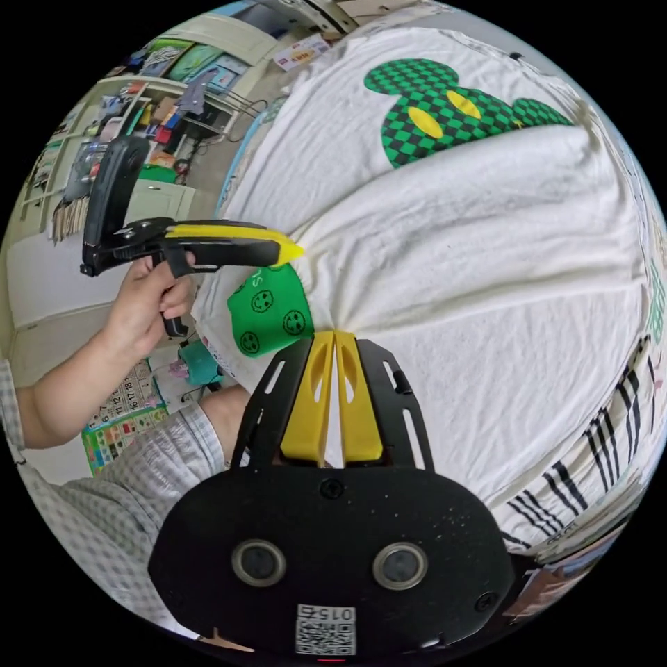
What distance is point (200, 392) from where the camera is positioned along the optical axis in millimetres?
1226

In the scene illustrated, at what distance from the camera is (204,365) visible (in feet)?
3.747
